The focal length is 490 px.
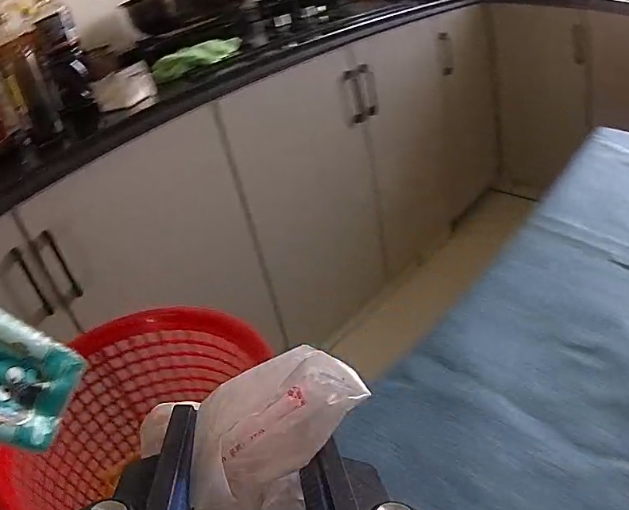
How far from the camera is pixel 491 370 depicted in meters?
0.260

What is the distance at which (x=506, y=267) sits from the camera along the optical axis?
0.332m

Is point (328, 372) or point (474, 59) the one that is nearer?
point (328, 372)

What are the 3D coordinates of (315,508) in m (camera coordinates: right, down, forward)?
(0.001, 0.047, 0.082)

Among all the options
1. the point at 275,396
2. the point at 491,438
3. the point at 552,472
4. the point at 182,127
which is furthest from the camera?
the point at 182,127

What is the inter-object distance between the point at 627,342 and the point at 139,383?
0.363 metres

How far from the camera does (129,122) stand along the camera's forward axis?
2.316 ft

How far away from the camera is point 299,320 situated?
3.759 feet

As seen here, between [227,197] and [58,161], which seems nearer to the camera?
[58,161]

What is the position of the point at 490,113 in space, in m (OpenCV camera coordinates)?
(0.623, -0.495, 1.581)

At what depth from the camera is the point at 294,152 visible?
3.234 feet

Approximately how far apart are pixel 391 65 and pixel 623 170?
82.3 centimetres

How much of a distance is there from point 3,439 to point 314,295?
1006 millimetres

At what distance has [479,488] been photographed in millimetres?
202

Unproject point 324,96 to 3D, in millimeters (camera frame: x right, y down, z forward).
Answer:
(28, -338, 1002)

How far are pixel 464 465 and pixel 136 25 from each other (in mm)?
1082

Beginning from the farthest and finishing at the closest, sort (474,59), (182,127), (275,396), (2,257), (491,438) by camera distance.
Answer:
(474,59) → (182,127) → (2,257) → (491,438) → (275,396)

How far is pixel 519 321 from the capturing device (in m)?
0.287

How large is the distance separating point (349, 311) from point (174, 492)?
4.000 ft

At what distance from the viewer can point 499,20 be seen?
1.409 m

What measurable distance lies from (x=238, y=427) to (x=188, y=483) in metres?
0.016

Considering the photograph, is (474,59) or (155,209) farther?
(474,59)

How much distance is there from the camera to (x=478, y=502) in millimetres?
196
